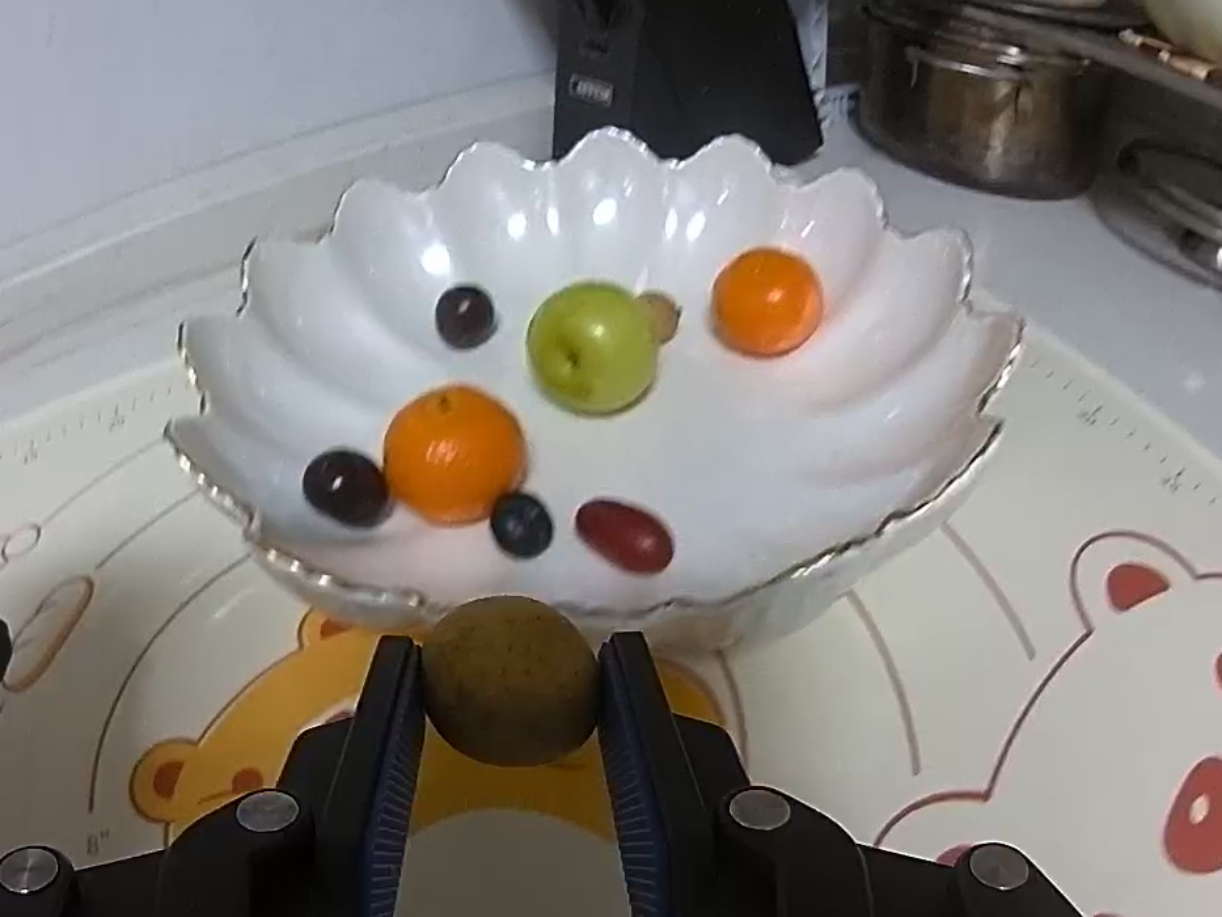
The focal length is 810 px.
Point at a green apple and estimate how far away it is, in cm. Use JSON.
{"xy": [587, 339], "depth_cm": 28.1}
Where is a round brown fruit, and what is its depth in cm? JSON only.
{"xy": [507, 670], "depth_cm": 10.8}
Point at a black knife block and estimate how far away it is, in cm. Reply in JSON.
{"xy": [696, 55], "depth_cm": 41.3}
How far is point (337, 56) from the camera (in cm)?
44.6
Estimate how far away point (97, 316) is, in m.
0.45
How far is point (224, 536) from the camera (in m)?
0.29
